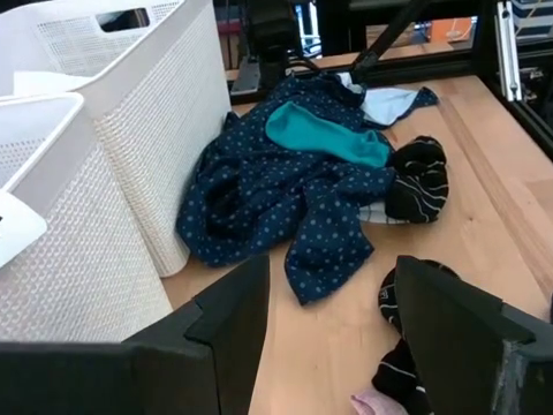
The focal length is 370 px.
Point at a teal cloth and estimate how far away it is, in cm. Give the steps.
Position in the image: (301, 131)
Edge pixels: (269, 118), (387, 159)
Size in pixels = √((387 − 269)² + (159 − 118)²) = 125 px
Physical size ≈ 18.8 cm
Depth = focal length × physical size / size in pixels = 370 × 18.8 / 125 = 55.6 cm
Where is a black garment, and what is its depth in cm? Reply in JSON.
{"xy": [395, 380], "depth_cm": 28.7}
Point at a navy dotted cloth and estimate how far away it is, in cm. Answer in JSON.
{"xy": [272, 194], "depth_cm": 49.4}
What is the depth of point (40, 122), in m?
0.276
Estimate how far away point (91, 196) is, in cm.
24.9
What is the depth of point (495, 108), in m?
0.640
